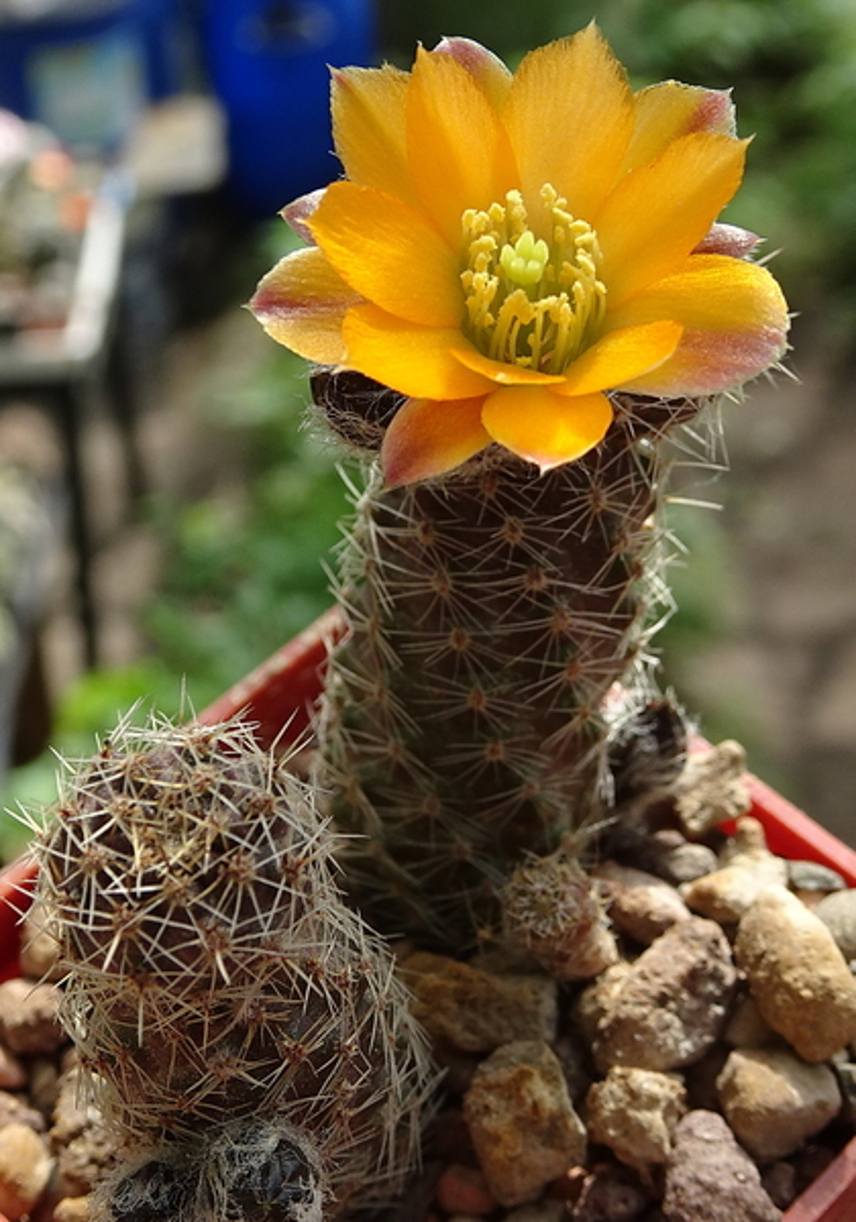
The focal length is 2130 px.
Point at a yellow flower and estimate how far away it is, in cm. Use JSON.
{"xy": [522, 253], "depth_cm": 16.4}
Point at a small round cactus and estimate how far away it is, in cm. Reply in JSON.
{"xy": [225, 986], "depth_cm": 15.8}
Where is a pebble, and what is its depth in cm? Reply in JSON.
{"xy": [522, 1121], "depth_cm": 18.2}
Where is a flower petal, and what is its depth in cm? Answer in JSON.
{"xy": [569, 121], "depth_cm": 16.7}
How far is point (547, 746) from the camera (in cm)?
18.8
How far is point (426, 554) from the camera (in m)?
0.18
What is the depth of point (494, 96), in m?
0.17
